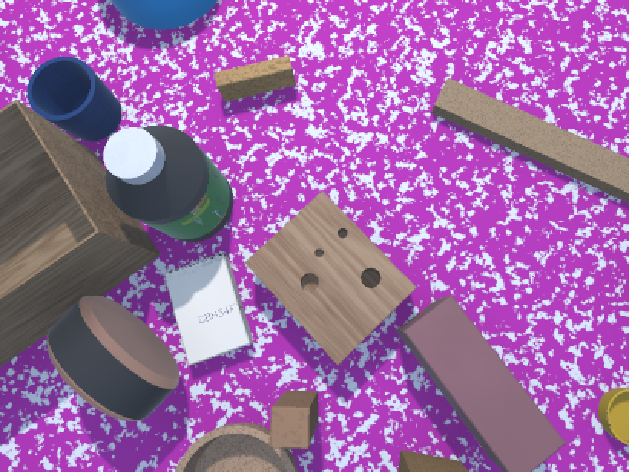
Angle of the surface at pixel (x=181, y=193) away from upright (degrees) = 36 deg
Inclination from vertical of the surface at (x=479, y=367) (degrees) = 90 deg
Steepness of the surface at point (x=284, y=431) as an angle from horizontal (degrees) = 0 deg
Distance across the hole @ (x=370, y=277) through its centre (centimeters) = 1.4 centimeters
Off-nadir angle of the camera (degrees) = 10 deg
